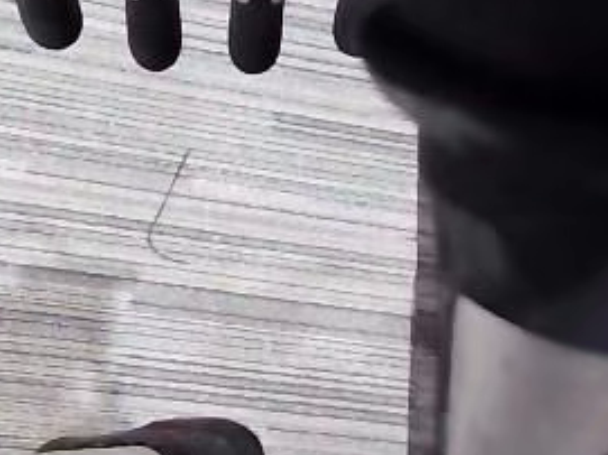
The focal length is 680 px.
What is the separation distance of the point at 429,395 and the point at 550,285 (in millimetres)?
560

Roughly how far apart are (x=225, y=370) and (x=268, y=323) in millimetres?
55

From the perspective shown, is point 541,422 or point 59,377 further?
point 59,377

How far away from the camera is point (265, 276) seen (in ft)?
1.956

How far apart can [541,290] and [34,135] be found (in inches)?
22.23

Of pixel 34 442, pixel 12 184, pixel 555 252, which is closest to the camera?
pixel 555 252

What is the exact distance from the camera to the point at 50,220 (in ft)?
1.823

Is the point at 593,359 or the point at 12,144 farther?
the point at 12,144

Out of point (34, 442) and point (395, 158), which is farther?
point (395, 158)

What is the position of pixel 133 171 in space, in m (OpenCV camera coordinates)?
(-0.151, -0.050, 0.586)

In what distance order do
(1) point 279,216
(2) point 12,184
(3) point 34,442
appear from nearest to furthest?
(3) point 34,442 → (2) point 12,184 → (1) point 279,216

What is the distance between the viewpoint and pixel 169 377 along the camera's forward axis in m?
0.553

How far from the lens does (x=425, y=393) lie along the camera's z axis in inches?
23.96

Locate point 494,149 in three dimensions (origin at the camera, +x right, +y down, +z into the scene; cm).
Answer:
(1.8, -0.8, 6.8)

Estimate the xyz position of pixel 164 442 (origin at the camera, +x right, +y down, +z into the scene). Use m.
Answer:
(-0.107, 0.164, 0.513)

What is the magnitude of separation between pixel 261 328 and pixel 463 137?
52.7cm

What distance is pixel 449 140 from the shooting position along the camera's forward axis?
70 millimetres

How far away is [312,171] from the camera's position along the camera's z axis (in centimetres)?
63.3

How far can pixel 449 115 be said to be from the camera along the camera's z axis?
6.9cm

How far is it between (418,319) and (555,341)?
557mm

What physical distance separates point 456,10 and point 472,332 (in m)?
0.038

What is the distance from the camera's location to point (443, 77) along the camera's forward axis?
0.068 m

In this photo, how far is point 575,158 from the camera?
64 millimetres
